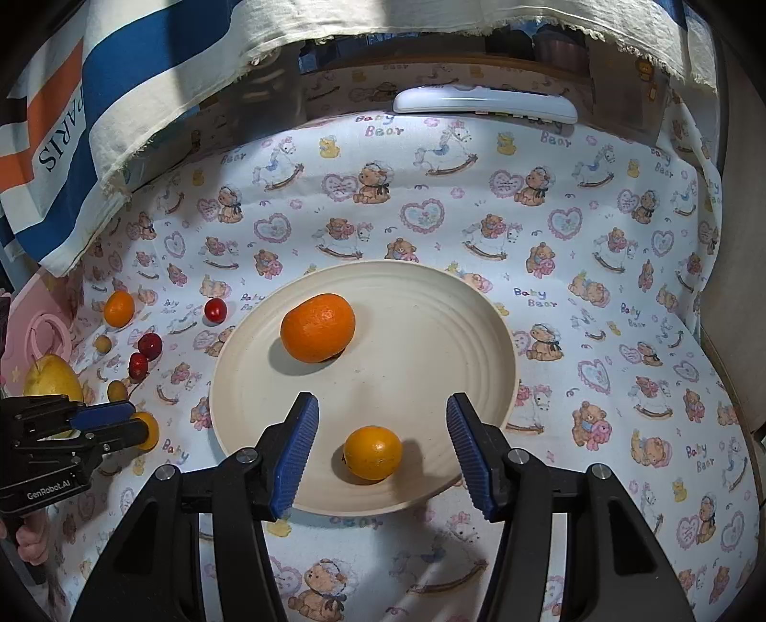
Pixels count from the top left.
### Should a gripper that must stay clear of the white remote avoid moving right from the small orange seen at <317, 329>, as seen by the camera?
Yes.

### Suppose an object were set at the exact midpoint of the white remote and the small orange seen at <317, 329>. Would it show up left of the white remote in the image?
Yes.

